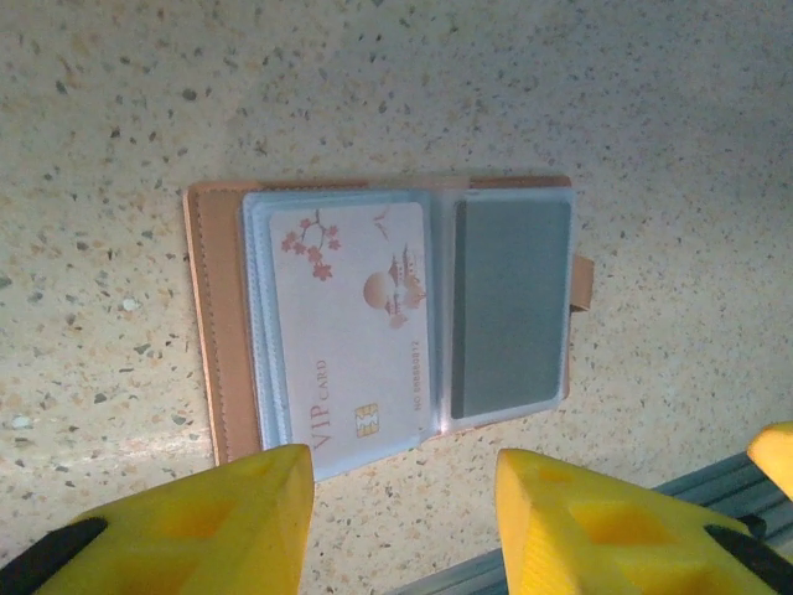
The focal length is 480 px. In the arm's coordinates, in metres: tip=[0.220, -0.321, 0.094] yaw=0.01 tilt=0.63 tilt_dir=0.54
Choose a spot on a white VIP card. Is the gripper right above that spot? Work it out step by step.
White VIP card: at (353, 335)
Where the gripper would land: (284, 373)
Gap right in the picture ≈ 0.024 m
Gap up in the picture ≈ 0.010 m
Picture right, in the arm's axes = (cos(yaw), sin(yaw)) = (cos(0.01), sin(0.01)) = (1.000, 0.010)
Picture up, in the arm's axes = (-sin(yaw), cos(yaw)) = (-0.010, 1.000)
Move = gap right · picture right + gap up · picture up = 0.024 · (1.000, 0.010) + 0.010 · (-0.010, 1.000) = (0.024, 0.010) m
Target = tip + move = (0.220, -0.321) + (0.024, 0.010) = (0.244, -0.311) m
Length of the move = √(0.024² + 0.010²) = 0.026 m
Lined up (within 0.02 m)? 0.026 ≥ 0.02, so no
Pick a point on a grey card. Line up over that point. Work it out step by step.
Grey card: at (507, 304)
Where the gripper would land: (284, 373)
Gap right in the picture ≈ 0.089 m
Gap up in the picture ≈ 0.014 m
Picture right, in the arm's axes = (cos(yaw), sin(yaw)) = (cos(0.01), sin(0.01)) = (1.000, 0.010)
Picture up, in the arm's axes = (-sin(yaw), cos(yaw)) = (-0.010, 1.000)
Move = gap right · picture right + gap up · picture up = 0.089 · (1.000, 0.010) + 0.014 · (-0.010, 1.000) = (0.089, 0.015) m
Target = tip + move = (0.220, -0.321) + (0.089, 0.015) = (0.309, -0.306) m
Length of the move = √(0.089² + 0.015²) = 0.090 m
Lined up before moving (within 0.02 m)? 0.090 ≥ 0.02, so no
